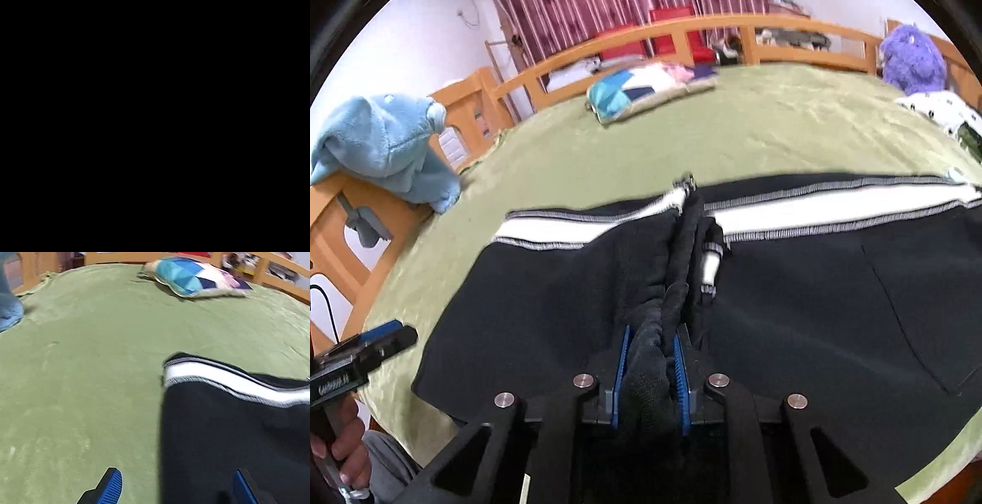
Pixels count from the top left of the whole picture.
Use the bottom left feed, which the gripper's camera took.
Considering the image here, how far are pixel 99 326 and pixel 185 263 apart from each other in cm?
43.0

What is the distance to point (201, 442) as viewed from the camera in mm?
171

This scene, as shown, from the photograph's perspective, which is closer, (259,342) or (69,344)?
(69,344)

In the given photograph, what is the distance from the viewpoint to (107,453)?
195 mm

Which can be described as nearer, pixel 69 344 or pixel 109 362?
pixel 109 362

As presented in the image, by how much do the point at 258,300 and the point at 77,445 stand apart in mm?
853

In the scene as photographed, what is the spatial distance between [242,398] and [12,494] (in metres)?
0.277

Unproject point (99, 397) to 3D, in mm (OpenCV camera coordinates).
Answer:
(-74, 24, 257)

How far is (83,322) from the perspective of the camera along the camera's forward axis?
0.435m

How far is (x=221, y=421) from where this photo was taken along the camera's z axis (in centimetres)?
18.9

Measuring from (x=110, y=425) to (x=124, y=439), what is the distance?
0.026 m

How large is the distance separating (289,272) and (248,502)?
2485mm

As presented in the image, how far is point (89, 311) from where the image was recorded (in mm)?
486

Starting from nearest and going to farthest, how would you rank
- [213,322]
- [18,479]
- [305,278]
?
1. [18,479]
2. [213,322]
3. [305,278]

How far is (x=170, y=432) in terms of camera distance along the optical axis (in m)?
0.181

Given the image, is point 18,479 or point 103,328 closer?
point 18,479

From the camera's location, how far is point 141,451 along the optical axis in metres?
0.199

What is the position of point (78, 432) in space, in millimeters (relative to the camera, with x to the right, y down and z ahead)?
(-88, 59, 213)

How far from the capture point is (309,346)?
1.586ft

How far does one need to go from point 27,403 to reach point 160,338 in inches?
10.22

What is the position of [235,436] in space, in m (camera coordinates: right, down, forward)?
(0.078, 0.055, 0.178)

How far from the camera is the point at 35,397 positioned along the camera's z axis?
10.01 inches

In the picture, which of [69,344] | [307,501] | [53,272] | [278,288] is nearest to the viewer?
[307,501]
